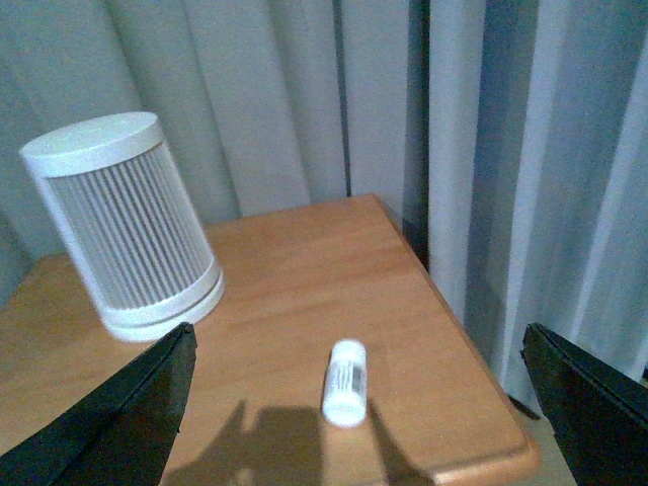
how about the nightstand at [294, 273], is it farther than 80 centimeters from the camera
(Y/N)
N
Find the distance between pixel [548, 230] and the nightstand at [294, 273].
Approximately 37.6 centimeters
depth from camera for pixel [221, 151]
Approximately 50.5 centimeters
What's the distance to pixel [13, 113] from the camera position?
Approximately 43.8 centimeters
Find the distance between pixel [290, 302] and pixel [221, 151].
Approximately 22.7 centimeters
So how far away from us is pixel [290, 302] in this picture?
Approximately 39.5 centimeters
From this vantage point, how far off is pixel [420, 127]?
Approximately 50.6 centimeters
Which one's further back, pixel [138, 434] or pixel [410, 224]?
Pixel [410, 224]
